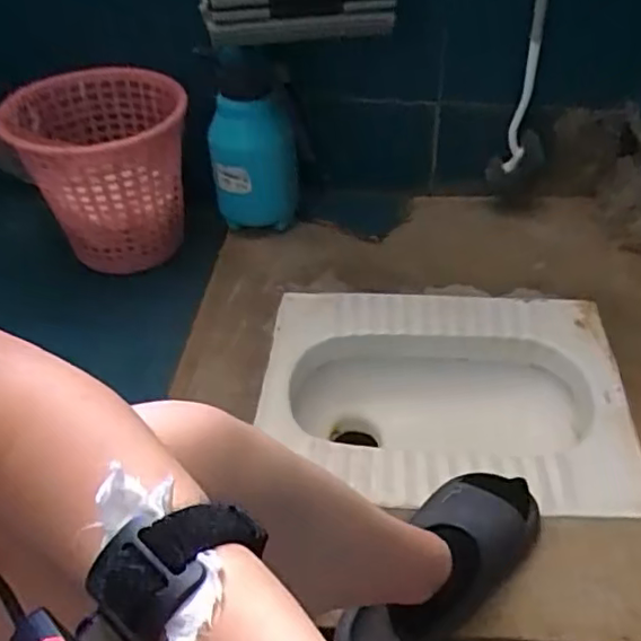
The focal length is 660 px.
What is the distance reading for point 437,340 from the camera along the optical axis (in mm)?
985

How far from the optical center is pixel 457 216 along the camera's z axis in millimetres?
1191

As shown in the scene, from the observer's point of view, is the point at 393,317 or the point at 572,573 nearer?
the point at 572,573

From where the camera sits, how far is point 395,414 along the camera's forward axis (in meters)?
0.99

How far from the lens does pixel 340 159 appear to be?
1156 mm

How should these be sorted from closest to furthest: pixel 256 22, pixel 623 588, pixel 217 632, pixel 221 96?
pixel 217 632 < pixel 623 588 < pixel 256 22 < pixel 221 96

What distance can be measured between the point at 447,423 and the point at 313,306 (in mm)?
276

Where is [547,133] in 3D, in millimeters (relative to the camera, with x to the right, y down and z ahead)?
(390, -320, 1123)

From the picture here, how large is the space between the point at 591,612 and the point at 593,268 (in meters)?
0.59

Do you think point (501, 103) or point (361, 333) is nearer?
point (361, 333)

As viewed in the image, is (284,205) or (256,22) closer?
(256,22)

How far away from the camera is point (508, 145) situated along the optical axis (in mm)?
1133

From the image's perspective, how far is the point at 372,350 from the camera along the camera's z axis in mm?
1003

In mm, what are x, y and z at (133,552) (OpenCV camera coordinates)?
(-63, 79, 227)

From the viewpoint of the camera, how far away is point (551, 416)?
92.0cm

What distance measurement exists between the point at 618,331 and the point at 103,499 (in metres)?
0.91

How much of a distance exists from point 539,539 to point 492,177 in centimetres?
67.6

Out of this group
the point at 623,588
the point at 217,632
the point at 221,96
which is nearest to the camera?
the point at 217,632

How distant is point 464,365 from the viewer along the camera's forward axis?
97.9cm

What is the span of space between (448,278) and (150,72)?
0.60m

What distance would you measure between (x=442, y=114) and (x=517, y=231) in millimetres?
240

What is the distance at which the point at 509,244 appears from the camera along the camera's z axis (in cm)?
114.1

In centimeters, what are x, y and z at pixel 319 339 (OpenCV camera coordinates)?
(0.0, 2.8, 99.1)
